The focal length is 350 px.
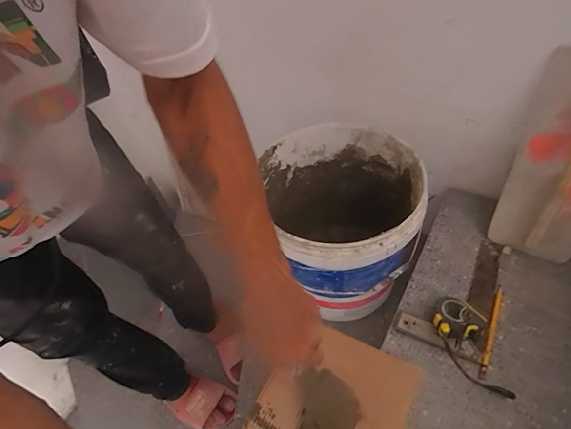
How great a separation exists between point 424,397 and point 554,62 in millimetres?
495

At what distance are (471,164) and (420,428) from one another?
0.476 meters

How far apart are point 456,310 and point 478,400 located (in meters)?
0.124

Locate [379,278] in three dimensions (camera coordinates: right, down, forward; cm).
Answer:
(17.1, 11.6, 63.6)

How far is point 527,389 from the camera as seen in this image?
1.617 feet

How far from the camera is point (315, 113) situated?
0.821 m

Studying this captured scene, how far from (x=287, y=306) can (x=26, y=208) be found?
0.795 feet

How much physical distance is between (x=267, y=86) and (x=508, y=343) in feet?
2.285

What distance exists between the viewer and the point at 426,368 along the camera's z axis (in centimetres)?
52.2

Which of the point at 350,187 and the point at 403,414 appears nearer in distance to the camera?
the point at 403,414

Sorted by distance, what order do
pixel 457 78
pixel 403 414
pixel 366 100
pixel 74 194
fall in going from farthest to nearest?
pixel 366 100, pixel 457 78, pixel 403 414, pixel 74 194

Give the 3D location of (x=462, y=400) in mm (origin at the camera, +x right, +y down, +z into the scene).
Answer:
(248, 260, 491)

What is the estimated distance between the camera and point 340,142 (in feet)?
2.441

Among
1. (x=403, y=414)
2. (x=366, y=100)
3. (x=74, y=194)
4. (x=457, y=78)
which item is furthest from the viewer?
(x=366, y=100)

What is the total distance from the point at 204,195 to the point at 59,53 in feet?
0.551

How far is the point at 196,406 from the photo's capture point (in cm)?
84.3

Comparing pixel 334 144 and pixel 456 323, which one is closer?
pixel 456 323

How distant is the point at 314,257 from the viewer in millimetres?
543

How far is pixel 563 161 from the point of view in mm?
526

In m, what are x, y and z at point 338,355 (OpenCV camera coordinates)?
(0.082, 0.217, 0.542)

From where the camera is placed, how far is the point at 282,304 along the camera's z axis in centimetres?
36.3

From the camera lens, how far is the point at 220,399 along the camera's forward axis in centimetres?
85.8

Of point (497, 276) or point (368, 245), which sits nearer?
point (368, 245)
